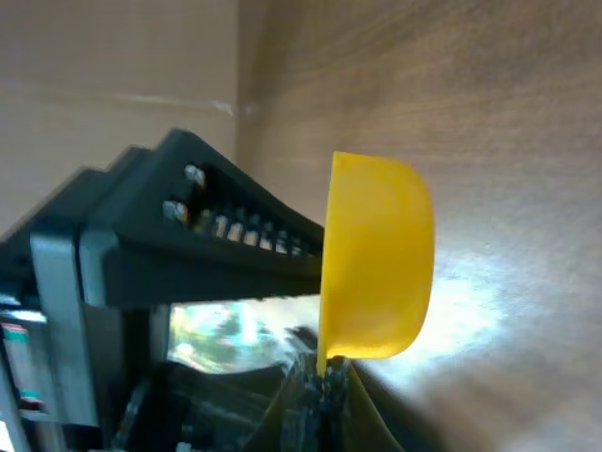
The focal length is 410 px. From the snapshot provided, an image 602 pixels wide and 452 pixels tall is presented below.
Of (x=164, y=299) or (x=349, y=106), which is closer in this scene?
(x=164, y=299)

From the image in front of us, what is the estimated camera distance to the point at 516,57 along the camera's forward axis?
0.761ft

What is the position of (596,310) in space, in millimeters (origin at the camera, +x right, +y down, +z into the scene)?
(147, 42, 192)

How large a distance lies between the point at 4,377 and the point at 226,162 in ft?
0.271

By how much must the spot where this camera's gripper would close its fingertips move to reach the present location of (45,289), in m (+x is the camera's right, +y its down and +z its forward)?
(-0.064, -0.020, 0.001)

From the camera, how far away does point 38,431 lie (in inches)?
4.79

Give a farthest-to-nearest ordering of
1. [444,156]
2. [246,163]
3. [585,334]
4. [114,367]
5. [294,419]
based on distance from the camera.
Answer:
[246,163]
[444,156]
[585,334]
[114,367]
[294,419]

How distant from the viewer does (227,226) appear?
14.0cm

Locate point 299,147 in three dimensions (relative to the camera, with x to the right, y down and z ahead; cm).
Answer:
(-0.2, -10.4, 54.2)

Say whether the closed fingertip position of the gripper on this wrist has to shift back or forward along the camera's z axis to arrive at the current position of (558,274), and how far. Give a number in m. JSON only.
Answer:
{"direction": "forward", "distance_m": 0.116}

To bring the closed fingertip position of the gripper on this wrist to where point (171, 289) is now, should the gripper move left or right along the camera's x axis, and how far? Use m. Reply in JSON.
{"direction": "left", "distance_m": 0.038}

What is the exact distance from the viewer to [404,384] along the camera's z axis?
34.2cm

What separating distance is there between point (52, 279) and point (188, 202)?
0.041 metres

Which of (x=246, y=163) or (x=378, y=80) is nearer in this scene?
(x=378, y=80)

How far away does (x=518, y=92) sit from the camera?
0.759ft

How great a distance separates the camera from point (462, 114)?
0.896 feet

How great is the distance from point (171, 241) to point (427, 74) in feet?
0.890

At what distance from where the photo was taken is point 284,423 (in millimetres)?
62

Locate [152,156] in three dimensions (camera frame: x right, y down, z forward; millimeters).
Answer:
(-42, -20, 119)

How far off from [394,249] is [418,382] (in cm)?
26.9

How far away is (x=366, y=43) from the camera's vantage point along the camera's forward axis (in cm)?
38.2

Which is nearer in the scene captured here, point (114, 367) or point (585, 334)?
point (114, 367)

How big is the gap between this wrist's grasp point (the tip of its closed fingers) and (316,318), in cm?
41.6

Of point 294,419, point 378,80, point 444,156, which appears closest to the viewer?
point 294,419

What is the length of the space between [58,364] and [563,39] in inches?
10.22

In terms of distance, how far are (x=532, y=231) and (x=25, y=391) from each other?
9.36 inches

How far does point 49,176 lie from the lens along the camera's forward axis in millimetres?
728
